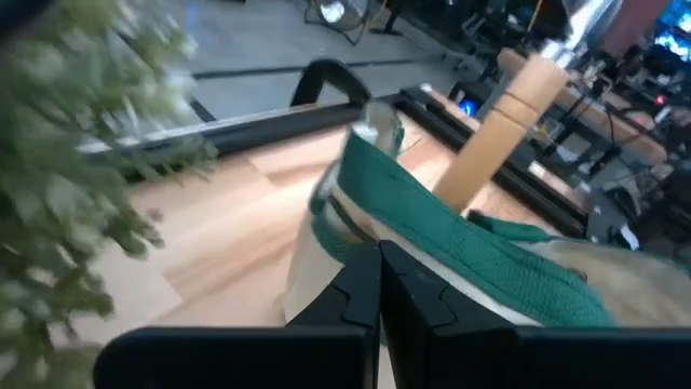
Give the 3D distance separating pixel (306, 37) and pixel (268, 187). (in cm) Number only.
369.8
How far does pixel (506, 311) lie from the point of view of this shot in cm? Number only.
11.5
is pixel (530, 188) behind pixel (215, 98) depth-wise
no
does pixel (306, 37) sit further than 600cm away from the lens
no
What's the z-distance of pixel (239, 61) from the camera in cm? Number only.
266.0
Is pixel (268, 187) set back farther from the camera than pixel (102, 339)?
yes
